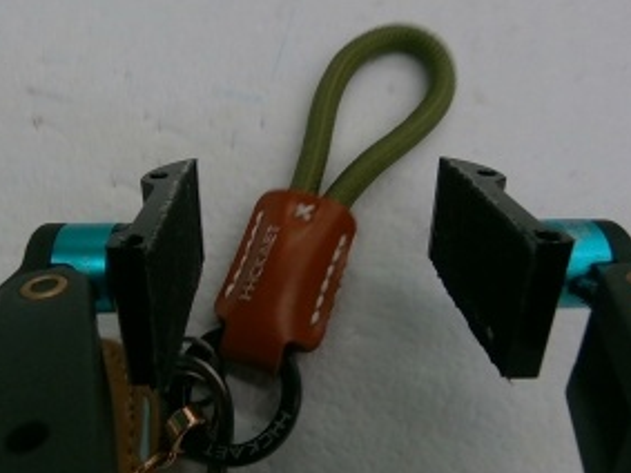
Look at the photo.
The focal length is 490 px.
the orange-red tag at (286, 271) longest visible dimension: 0.038 meters
the orange-red tag at (286, 271) distance from lens: 0.099 meters
the orange-red tag at (286, 271) span across: 0.022 meters
